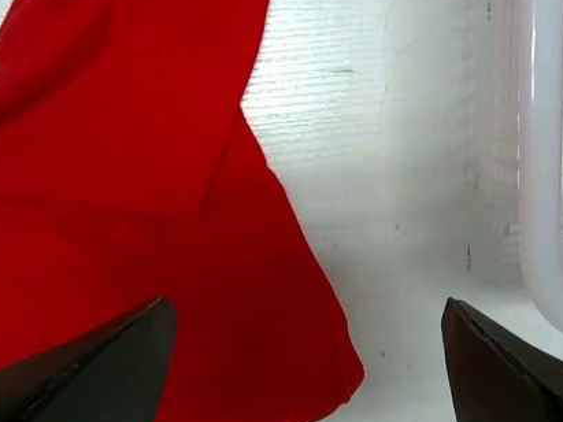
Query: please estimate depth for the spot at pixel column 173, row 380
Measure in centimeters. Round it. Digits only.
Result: 24
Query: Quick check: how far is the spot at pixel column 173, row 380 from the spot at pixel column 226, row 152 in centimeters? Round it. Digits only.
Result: 11
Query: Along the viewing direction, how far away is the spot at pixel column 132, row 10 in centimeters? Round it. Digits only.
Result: 23
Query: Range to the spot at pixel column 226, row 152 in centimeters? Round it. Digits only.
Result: 24
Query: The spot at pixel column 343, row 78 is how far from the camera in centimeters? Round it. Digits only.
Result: 25
